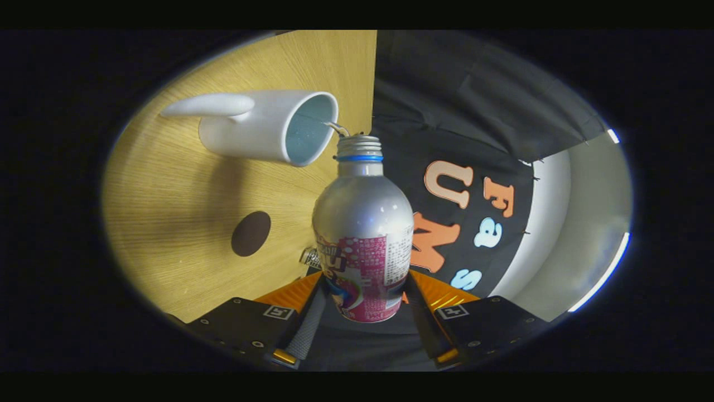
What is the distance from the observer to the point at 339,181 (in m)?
0.107

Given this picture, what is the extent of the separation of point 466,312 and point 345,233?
0.084 metres

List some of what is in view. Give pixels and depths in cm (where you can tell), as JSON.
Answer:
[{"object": "white mug", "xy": [263, 125]}, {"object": "aluminium juice bottle", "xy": [362, 223], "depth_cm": 9.4}, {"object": "thin stream", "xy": [337, 128]}, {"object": "dark round coaster", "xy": [251, 233]}, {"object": "wooden counter", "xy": [167, 223]}]

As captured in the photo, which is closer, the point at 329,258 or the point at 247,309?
the point at 247,309

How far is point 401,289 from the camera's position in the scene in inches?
4.89

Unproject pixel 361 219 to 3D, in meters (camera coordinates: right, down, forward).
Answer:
(0.000, 0.009, 0.094)

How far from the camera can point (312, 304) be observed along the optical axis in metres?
0.091

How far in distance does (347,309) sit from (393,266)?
61 mm

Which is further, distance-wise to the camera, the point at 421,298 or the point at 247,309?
the point at 421,298

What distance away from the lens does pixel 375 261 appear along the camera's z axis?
10.0 centimetres

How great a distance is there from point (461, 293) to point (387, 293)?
2.04 inches

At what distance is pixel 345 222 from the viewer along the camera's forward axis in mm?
95

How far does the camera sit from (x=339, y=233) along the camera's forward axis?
0.317 ft

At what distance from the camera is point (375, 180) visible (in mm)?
105

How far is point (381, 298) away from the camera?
0.112m

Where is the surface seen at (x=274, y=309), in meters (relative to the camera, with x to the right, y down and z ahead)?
(-0.045, 0.062, 0.068)

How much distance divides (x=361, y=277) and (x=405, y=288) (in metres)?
0.049

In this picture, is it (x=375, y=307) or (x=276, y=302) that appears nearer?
(x=276, y=302)
